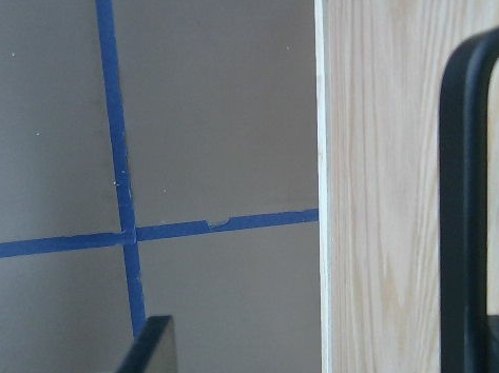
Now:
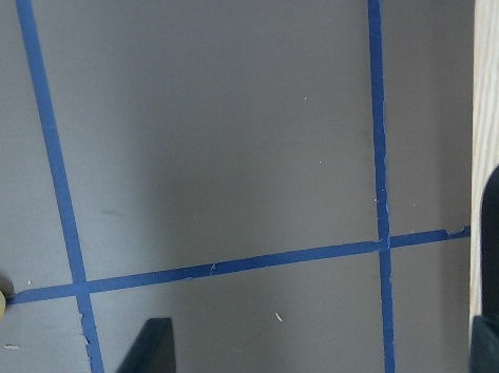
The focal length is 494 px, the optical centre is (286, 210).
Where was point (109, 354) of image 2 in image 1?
out of view
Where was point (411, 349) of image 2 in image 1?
hidden
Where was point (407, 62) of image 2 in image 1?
[145, 21]
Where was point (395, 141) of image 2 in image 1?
[135, 114]
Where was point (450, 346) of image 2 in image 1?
[220, 358]
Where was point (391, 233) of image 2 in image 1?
[137, 223]
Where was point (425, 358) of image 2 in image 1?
out of view
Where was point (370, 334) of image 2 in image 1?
[118, 345]
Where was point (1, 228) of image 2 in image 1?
out of view
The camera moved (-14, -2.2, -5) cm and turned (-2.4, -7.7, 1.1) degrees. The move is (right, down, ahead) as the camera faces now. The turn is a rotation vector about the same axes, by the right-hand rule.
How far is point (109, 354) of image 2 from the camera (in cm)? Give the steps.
In image 1: out of view, so can't triangulate
Depth ≈ 38.3 cm
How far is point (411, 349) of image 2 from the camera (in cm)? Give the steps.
In image 1: hidden, so can't triangulate
Depth ≈ 42.4 cm
